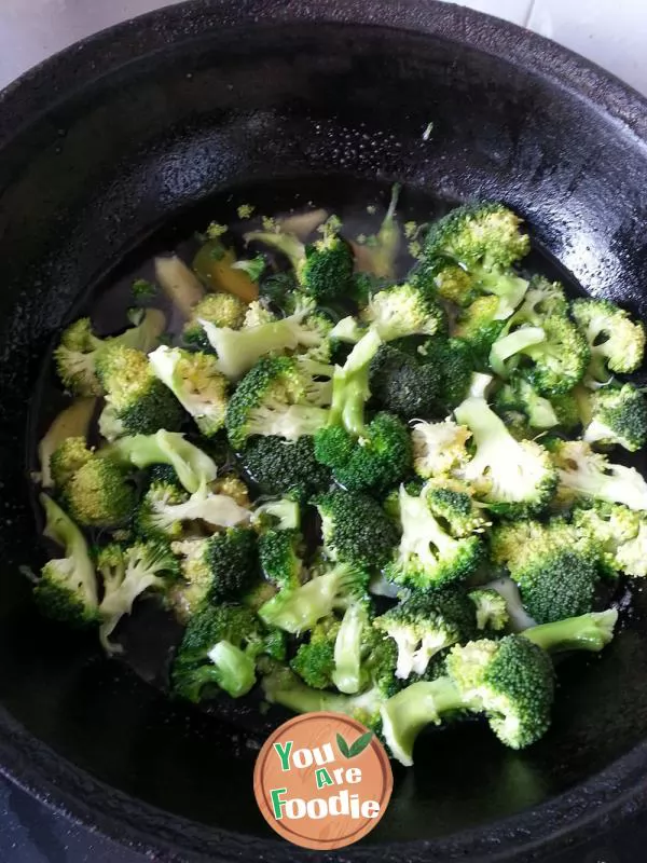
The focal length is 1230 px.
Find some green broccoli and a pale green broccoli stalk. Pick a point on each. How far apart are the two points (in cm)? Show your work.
Green broccoli: at (477, 689), depth: about 49.7 cm
Pale green broccoli stalk: at (67, 573), depth: about 52.9 cm
Offset across the image: about 17.7 cm
Depth offset = 52.9 - 49.7 = 3.2 cm
Total distance = sqrt(offset across the image^2 + depth offset^2) = sqrt(17.7^2 + 3.2^2) = 18.0 cm
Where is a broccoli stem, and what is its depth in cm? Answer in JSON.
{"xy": [575, 632], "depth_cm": 52.0}
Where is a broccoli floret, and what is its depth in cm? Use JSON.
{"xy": [360, 437], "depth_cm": 53.7}
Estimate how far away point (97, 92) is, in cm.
56.1
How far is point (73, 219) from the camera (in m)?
0.60
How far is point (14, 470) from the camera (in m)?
0.57
